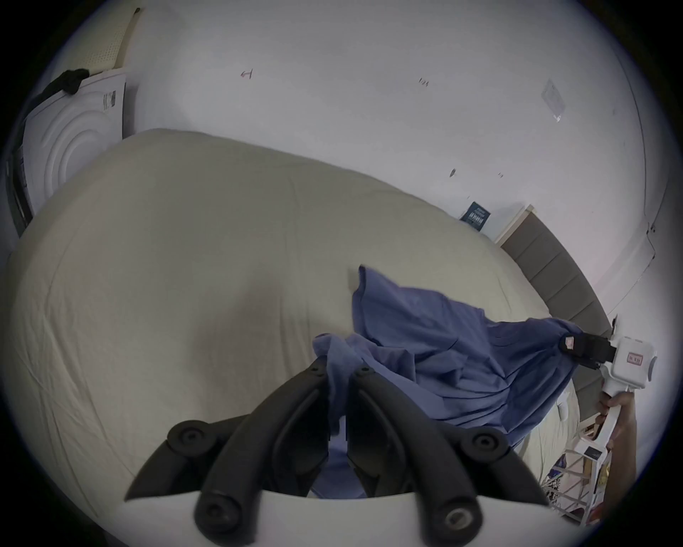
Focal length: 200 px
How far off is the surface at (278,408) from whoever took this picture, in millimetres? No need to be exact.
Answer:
~61 millimeters
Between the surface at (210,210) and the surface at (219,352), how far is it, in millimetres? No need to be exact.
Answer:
~258 millimeters
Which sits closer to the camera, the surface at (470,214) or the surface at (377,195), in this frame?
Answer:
the surface at (377,195)
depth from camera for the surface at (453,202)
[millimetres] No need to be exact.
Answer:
~890 millimeters
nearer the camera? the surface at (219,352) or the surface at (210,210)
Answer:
the surface at (219,352)
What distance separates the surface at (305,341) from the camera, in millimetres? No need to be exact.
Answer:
~234 millimeters
